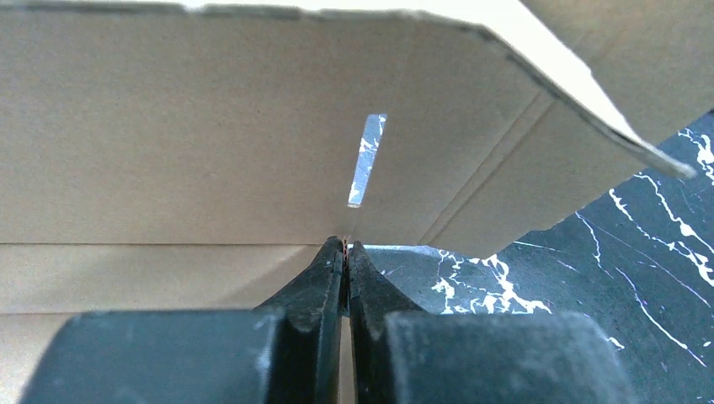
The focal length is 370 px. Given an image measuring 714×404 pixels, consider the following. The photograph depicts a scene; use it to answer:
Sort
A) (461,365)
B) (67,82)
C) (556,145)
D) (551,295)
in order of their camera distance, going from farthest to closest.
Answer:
(551,295), (556,145), (67,82), (461,365)

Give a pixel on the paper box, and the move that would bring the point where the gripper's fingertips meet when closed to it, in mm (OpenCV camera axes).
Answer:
[168,135], offset (-40, -34, -65)

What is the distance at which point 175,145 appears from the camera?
0.09 meters

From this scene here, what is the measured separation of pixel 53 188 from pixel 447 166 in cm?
11.4

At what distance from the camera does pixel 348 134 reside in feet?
0.28

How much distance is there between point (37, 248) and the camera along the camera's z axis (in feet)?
0.48

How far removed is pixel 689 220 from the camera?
0.19 meters

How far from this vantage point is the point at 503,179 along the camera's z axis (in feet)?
0.34

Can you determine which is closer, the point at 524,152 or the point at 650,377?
the point at 524,152

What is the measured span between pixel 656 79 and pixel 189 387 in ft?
0.41

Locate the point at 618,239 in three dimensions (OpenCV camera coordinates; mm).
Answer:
(137, 17, 184)

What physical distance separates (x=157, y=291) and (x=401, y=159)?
11.5cm

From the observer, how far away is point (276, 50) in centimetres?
6.4

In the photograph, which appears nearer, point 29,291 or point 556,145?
point 556,145

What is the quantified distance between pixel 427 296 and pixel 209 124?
0.394 feet

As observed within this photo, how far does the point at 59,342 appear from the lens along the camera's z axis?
1.28 inches

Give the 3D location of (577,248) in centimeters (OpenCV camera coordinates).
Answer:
(11.3, 2.2, 18.0)

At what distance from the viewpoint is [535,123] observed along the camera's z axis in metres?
0.08
